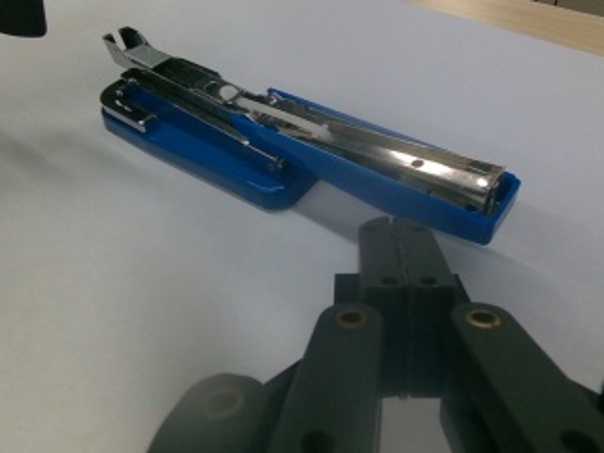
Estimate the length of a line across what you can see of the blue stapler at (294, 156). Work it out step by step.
Actual span ~ 4.6 cm
Opposite edges: (275, 208), (314, 104)
Apparent span = sqrt((314 - 275)**2 + (208 - 104)**2) = 111 px
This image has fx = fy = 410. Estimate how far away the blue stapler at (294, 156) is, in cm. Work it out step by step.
Depth = focal length * actual span / apparent span = 410 * 4.6 / 111 = 17.0 cm
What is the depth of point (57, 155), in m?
0.211
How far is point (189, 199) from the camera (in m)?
0.185
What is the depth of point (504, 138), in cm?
19.8
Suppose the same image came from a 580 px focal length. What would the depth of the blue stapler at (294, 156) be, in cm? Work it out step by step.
Depth = focal length * actual span / apparent span = 580 * 4.6 / 111 = 24.0 cm
